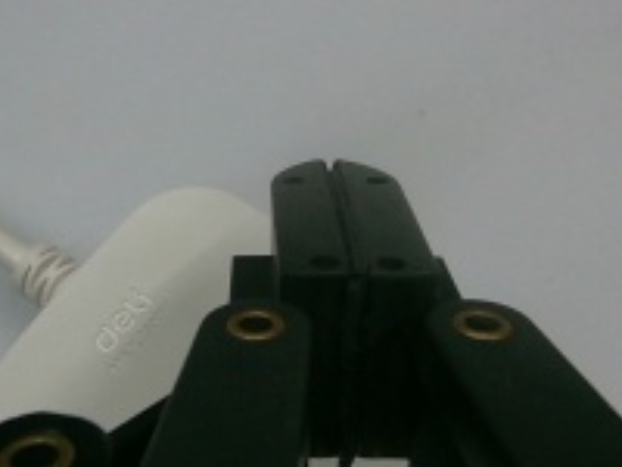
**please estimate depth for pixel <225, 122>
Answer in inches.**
7.3 in

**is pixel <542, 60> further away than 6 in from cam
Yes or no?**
yes

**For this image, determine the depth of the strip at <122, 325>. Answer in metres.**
0.125 m

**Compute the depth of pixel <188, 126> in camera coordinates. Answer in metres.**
0.184 m

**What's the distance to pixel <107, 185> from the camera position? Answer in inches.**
6.9 in

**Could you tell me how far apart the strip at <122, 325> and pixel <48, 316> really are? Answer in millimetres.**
14 mm

